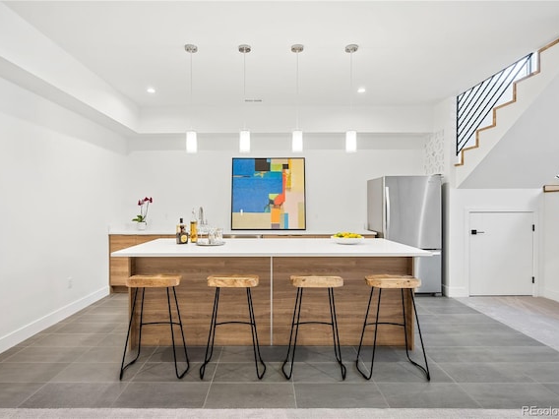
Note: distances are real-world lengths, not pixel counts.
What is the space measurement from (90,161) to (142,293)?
232 centimetres

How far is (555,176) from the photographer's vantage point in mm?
4621

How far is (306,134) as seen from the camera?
5587 millimetres

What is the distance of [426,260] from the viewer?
505 centimetres

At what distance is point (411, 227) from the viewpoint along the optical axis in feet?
16.5

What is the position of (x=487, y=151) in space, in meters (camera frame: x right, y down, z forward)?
(2.48, -0.69, 4.24)

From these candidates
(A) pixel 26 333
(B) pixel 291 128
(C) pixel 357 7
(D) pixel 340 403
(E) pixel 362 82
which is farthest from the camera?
(B) pixel 291 128

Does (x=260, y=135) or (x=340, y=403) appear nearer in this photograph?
(x=340, y=403)

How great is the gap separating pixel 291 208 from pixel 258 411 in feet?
12.4

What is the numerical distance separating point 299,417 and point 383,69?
3539 millimetres

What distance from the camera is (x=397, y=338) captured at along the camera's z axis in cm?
321

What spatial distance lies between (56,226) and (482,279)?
18.3ft

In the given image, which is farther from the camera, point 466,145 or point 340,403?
point 466,145

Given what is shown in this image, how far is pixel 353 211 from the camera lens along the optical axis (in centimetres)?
581

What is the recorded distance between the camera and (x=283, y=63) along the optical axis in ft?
12.3

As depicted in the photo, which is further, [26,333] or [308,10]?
[26,333]

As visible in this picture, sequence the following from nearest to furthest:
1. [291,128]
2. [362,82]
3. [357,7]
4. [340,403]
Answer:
[340,403] < [357,7] < [362,82] < [291,128]

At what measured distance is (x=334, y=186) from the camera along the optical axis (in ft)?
19.1

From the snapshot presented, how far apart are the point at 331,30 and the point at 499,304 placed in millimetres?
4000

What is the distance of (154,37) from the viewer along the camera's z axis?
317cm

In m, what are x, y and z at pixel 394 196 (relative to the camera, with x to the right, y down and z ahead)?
(1.63, -0.19, 5.04)

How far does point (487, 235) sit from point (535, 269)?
80 cm

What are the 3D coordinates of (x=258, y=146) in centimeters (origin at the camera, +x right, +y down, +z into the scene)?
(-35, -105, 576)
